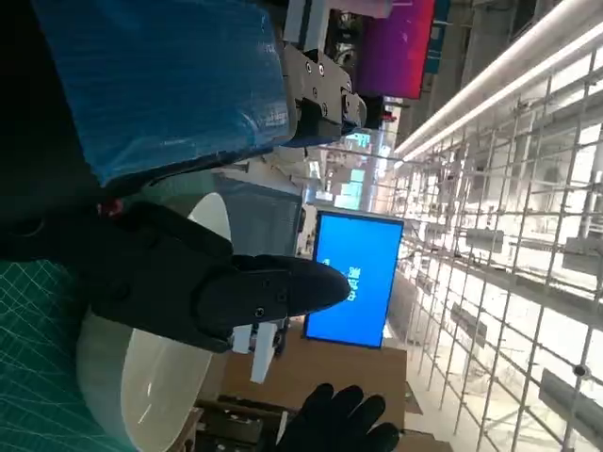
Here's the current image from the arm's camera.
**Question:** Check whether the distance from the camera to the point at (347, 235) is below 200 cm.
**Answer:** yep

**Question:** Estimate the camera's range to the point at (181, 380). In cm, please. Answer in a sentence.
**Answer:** Measured from the camera, the point at (181, 380) is 42 cm away.

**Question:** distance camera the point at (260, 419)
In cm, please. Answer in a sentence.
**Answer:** The depth of the point at (260, 419) is 341 cm.

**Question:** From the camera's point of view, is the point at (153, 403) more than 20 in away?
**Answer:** nope

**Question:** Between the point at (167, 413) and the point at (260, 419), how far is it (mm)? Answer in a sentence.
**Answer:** The actual distance between the point at (260, 419) and the point at (167, 413) is close to 3429 mm.

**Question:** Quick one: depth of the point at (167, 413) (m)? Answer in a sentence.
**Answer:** The point at (167, 413) sits 0.38 m from the camera.

